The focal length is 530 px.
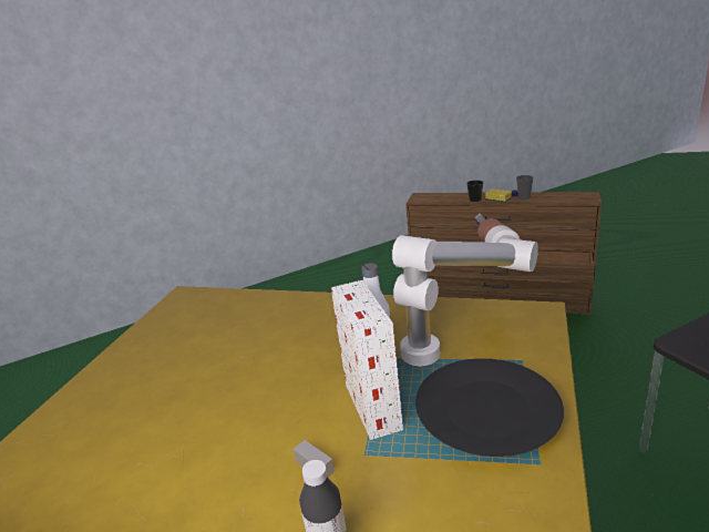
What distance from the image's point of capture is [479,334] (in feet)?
3.878

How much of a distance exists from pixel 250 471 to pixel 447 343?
1.634ft

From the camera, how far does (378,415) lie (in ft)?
3.001

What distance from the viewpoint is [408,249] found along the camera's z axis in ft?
3.317

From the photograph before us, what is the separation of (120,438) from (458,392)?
654 mm

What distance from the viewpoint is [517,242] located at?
3.585 ft

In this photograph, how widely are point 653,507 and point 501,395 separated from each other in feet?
3.640

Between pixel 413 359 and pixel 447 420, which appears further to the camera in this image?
pixel 413 359

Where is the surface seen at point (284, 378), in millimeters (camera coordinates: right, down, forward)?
(-149, 239, 1118)

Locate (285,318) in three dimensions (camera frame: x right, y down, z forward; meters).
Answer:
(-0.175, 0.134, 1.336)

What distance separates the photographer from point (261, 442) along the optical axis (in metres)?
0.957

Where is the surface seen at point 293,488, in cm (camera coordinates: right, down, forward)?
(-10.0, 36.2, 85.8)

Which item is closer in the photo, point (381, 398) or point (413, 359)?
point (381, 398)

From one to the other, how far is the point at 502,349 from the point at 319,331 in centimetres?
42.0

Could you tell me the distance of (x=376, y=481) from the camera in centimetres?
85.3

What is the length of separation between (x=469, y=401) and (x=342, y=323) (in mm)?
283

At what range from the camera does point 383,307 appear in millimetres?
1044

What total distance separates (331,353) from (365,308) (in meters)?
0.323

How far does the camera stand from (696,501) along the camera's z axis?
170.2 centimetres

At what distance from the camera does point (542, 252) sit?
2650mm
